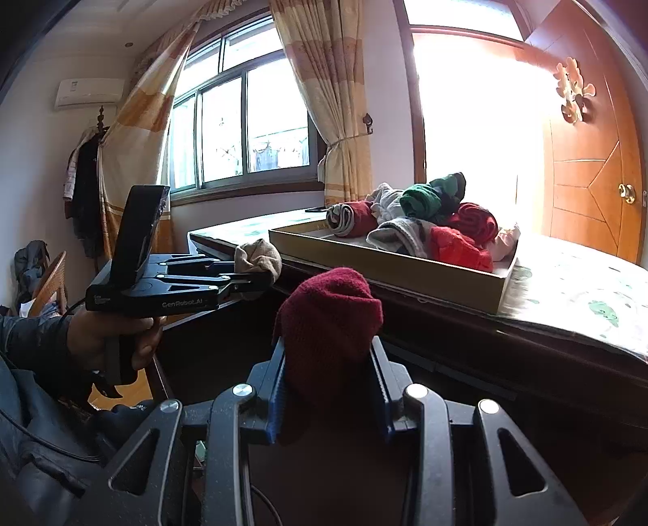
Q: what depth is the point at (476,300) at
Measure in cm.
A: Around 17.1 centimeters.
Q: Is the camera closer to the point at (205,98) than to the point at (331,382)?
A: No.
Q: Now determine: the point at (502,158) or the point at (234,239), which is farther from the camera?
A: The point at (502,158) is the farther one.
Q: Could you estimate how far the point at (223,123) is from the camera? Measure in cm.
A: About 156.3 centimeters.
